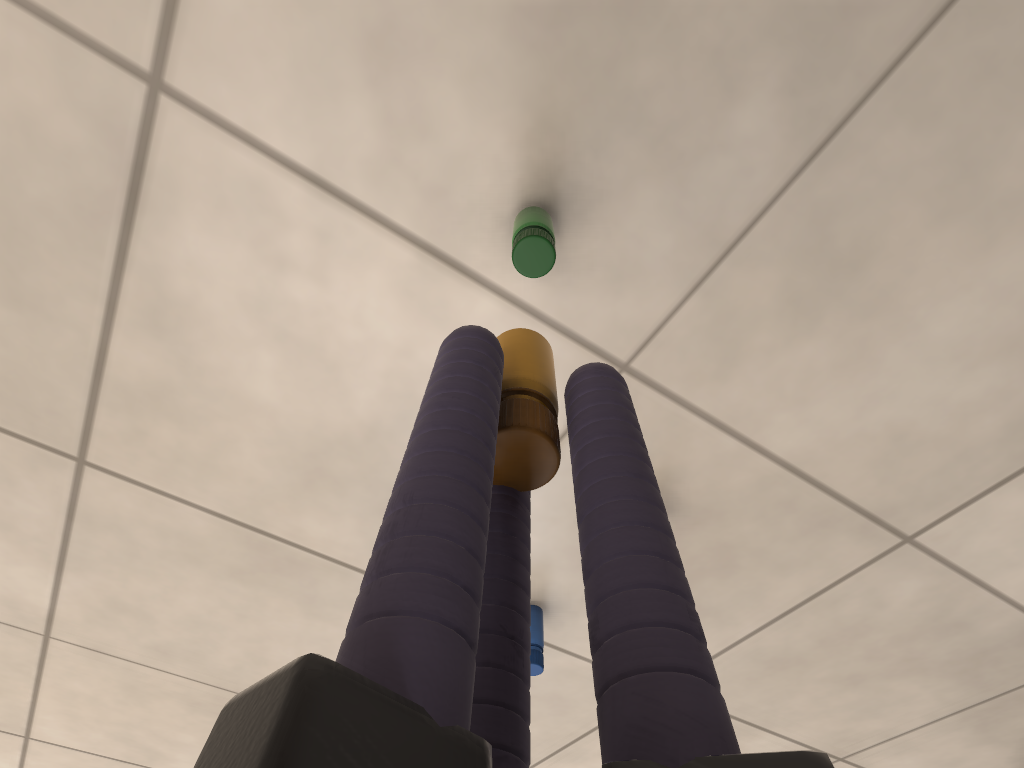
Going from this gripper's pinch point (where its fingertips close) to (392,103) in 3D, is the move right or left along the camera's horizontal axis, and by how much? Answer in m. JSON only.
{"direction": "left", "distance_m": 0.063}

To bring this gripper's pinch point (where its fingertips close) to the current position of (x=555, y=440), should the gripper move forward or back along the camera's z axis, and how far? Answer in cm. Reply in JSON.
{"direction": "back", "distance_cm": 2.3}

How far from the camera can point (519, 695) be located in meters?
0.084

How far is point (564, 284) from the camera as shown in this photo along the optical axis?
0.295 metres

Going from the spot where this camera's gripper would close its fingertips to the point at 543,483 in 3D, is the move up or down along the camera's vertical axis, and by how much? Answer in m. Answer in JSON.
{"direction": "down", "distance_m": 0.023}

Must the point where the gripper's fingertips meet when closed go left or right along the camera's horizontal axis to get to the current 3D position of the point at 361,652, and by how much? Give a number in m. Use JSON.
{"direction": "left", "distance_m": 0.020}

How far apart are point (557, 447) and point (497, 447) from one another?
1.4 cm

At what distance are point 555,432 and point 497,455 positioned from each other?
1.5 centimetres

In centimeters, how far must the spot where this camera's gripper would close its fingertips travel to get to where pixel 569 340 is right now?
18.0

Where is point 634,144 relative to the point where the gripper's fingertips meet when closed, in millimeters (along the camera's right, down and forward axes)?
(60, -125, 112)

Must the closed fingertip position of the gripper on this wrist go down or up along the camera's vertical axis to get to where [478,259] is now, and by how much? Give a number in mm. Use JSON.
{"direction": "up", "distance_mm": 75}

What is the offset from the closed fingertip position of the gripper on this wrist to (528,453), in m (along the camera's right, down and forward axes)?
(0.001, 0.015, -0.023)

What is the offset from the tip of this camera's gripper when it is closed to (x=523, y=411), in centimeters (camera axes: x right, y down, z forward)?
(0.0, 0.5, -2.1)

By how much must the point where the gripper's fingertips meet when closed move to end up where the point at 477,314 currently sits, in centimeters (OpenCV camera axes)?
(-2.5, -4.5, 16.6)

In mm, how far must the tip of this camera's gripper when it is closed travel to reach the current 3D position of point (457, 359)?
36

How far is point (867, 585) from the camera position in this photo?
43.8cm

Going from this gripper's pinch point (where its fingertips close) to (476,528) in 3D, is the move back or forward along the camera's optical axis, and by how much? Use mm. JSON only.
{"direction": "back", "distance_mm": 68}

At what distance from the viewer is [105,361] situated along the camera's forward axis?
33.5cm

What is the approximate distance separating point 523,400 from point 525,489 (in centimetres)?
2.2

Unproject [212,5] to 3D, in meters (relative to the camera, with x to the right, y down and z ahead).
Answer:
(-0.139, -0.176, 0.227)
